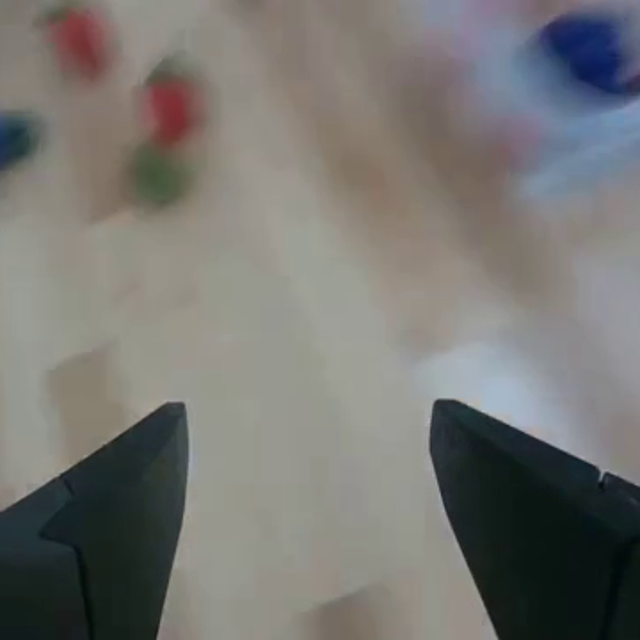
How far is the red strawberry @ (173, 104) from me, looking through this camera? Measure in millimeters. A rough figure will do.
321
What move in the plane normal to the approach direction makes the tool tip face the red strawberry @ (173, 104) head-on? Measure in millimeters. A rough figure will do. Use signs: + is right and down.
-58, -57
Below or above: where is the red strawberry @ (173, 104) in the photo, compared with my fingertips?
above
